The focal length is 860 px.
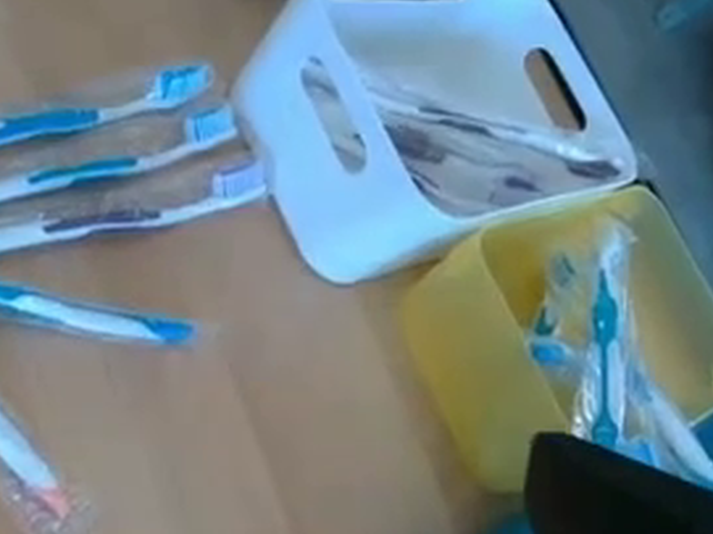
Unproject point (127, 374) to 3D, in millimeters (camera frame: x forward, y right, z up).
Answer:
(333, -92, -43)

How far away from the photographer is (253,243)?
410 millimetres

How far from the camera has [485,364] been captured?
413 millimetres

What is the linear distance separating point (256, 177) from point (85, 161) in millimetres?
86

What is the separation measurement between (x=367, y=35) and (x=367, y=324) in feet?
0.512

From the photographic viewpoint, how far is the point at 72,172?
35.0 cm

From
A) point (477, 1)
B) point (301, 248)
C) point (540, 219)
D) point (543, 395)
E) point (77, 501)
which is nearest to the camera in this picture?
point (77, 501)

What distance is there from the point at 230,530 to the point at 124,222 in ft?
0.447

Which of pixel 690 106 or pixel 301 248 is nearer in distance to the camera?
pixel 301 248

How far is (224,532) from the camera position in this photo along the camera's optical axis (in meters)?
0.331

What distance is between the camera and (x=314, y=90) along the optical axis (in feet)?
1.319

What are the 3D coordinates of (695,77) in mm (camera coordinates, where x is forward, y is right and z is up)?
(3225, 1118, 634)

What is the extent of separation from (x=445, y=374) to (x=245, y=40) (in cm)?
20.8

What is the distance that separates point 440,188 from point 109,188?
8.07 inches

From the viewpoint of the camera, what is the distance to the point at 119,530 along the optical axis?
30.2 cm

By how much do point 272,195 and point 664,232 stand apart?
9.44 inches

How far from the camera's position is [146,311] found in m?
0.353

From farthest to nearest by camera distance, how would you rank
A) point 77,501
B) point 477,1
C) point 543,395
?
1. point 477,1
2. point 543,395
3. point 77,501

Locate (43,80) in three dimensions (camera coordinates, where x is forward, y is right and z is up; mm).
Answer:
(371, -140, 84)

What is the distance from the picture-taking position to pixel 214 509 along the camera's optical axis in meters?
0.332

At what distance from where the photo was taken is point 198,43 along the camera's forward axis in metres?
0.448

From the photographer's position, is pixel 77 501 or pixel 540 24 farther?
pixel 540 24

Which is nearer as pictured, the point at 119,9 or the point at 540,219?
the point at 119,9
